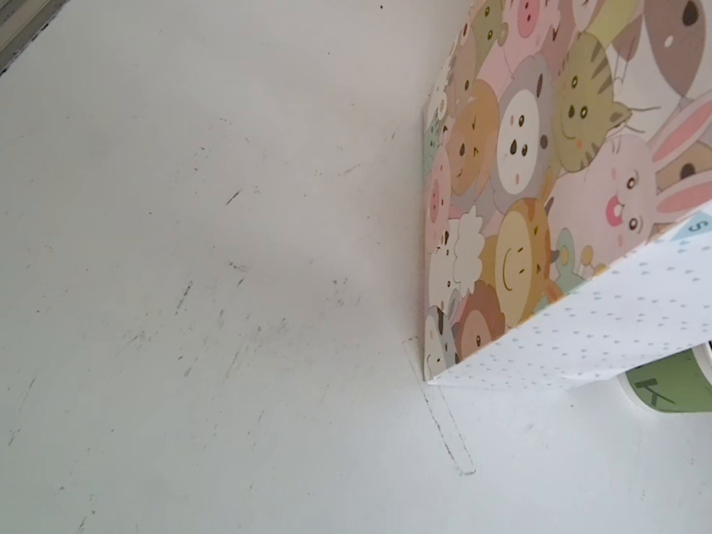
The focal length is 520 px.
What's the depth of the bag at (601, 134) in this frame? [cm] 17.2 cm or so.
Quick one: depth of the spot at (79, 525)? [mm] It's roughly 279 mm from the lens.
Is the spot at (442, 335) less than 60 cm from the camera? Yes.
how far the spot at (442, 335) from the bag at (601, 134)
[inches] 6.3 in
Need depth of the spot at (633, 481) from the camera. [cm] Maybe 33.3 cm.
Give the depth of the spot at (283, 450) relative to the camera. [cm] Around 30.5 cm.
